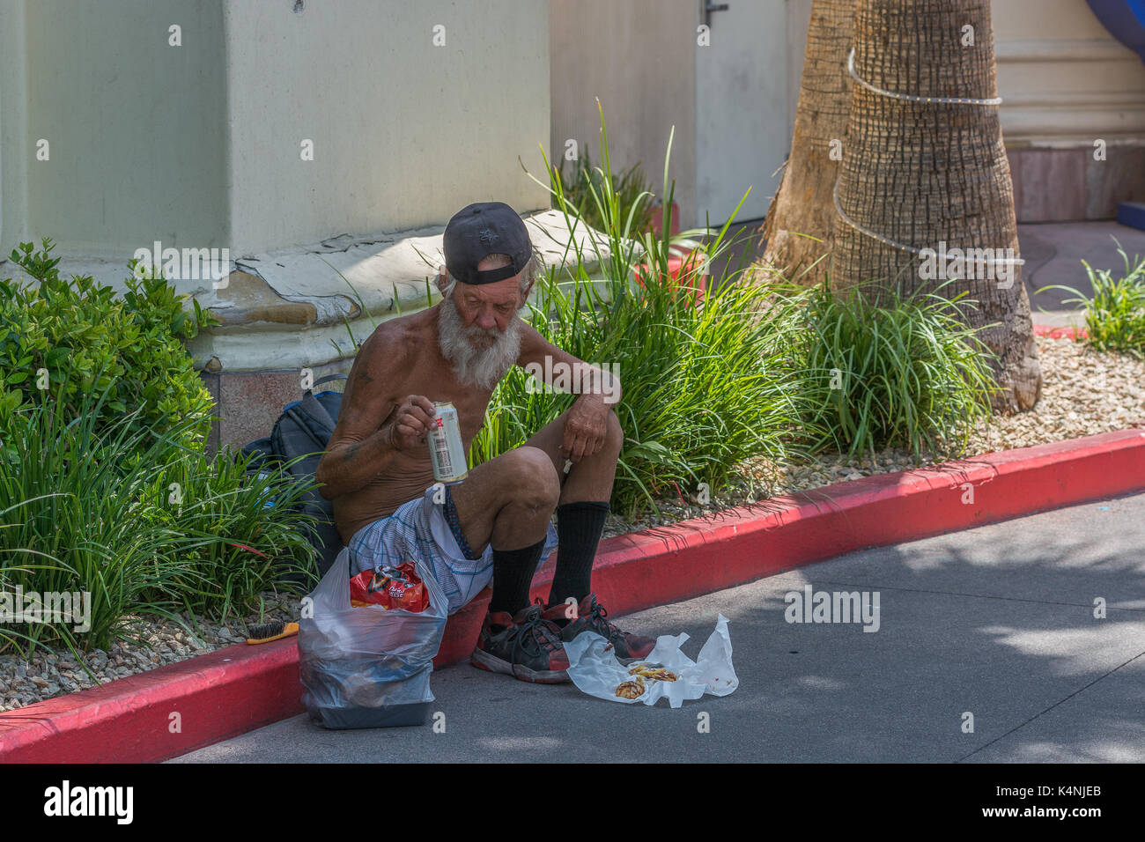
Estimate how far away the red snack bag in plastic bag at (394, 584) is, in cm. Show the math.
Edge pixels: (350, 597), (427, 587)
Physical span ~ 21.0 cm
Span in pixels = sqrt((427 - 350)**2 + (597 - 587)**2) = 78 px
Focal length ~ 2950 px
Distance = focal length * physical span / span in pixels = 2950 * 21.0 / 78 = 794.2 cm
